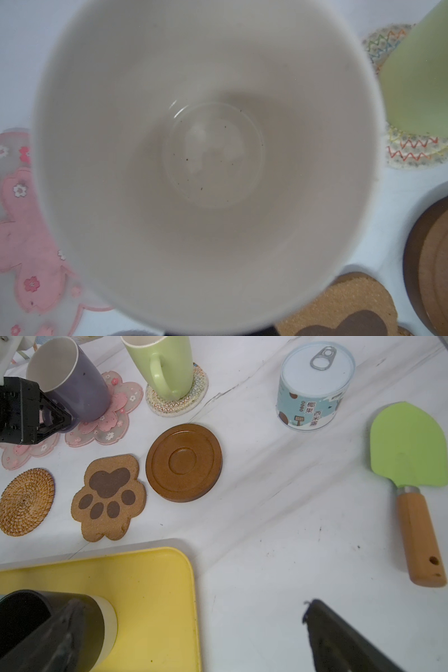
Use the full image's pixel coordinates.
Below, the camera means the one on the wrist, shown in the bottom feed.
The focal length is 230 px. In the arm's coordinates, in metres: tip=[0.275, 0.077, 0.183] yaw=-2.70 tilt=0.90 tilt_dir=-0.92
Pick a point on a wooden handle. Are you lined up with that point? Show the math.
Wooden handle: pixel (421, 539)
Going straight down, the gripper lands at: (230, 596)
Gap right in the image ≈ 0.172 m
Gap up in the image ≈ 0.044 m
Image right, in the arm's axes = (cos(yaw), sin(yaw)) = (cos(-2.70), sin(-2.70)) = (-0.904, -0.427)
Image up, in the arm's axes = (-sin(yaw), cos(yaw)) = (0.427, -0.904)
Move = gap right × image right + gap up × image up = 0.172 × (-0.904, -0.427) + 0.044 × (0.427, -0.904) = (-0.137, -0.113) m
New position = tip + move = (0.275, 0.077) + (-0.137, -0.113) = (0.138, -0.036) m
Length of the move = √((-0.137)² + (-0.113)²) = 0.178 m
Lined up (within 0.02 m)? 0.178 ≥ 0.02, so no
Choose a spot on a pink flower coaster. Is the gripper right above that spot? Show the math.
Pink flower coaster: pixel (119, 398)
Going straight down, the gripper lands at: (230, 596)
Gap right in the image ≈ -0.172 m
Gap up in the image ≈ 0.295 m
Image right, in the arm's axes = (cos(yaw), sin(yaw)) = (cos(-2.70), sin(-2.70)) = (-0.904, -0.427)
Image up, in the arm's axes = (-sin(yaw), cos(yaw)) = (0.427, -0.904)
Move = gap right × image right + gap up × image up = -0.172 × (-0.904, -0.427) + 0.295 × (0.427, -0.904) = (0.281, -0.193) m
New position = tip + move = (0.275, 0.077) + (0.281, -0.193) = (0.556, -0.116) m
Length of the move = √(0.281² + (-0.193)²) = 0.341 m
Lined up (within 0.02 m)? 0.341 ≥ 0.02, so no
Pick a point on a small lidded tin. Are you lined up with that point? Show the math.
Small lidded tin: pixel (314, 386)
Going straight down, the gripper lands at: (230, 596)
Gap right in the image ≈ 0.109 m
Gap up in the image ≈ 0.194 m
Image right, in the arm's axes = (cos(yaw), sin(yaw)) = (cos(-2.70), sin(-2.70)) = (-0.904, -0.427)
Image up, in the arm's axes = (-sin(yaw), cos(yaw)) = (0.427, -0.904)
Move = gap right × image right + gap up × image up = 0.109 × (-0.904, -0.427) + 0.194 × (0.427, -0.904) = (-0.016, -0.222) m
New position = tip + move = (0.275, 0.077) + (-0.016, -0.222) = (0.259, -0.145) m
Length of the move = √((-0.016)² + (-0.222)²) = 0.223 m
Lined up (within 0.02 m)? 0.223 ≥ 0.02, so no
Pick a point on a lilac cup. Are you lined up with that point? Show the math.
Lilac cup: pixel (74, 381)
Going straight down, the gripper lands at: (230, 596)
Gap right in the image ≈ -0.190 m
Gap up in the image ≈ 0.257 m
Image right, in the arm's axes = (cos(yaw), sin(yaw)) = (cos(-2.70), sin(-2.70)) = (-0.904, -0.427)
Image up, in the arm's axes = (-sin(yaw), cos(yaw)) = (0.427, -0.904)
Move = gap right × image right + gap up × image up = -0.190 × (-0.904, -0.427) + 0.257 × (0.427, -0.904) = (0.281, -0.151) m
New position = tip + move = (0.275, 0.077) + (0.281, -0.151) = (0.556, -0.074) m
Length of the move = √(0.281² + (-0.151)²) = 0.319 m
Lined up (within 0.02 m)? 0.319 ≥ 0.02, so no
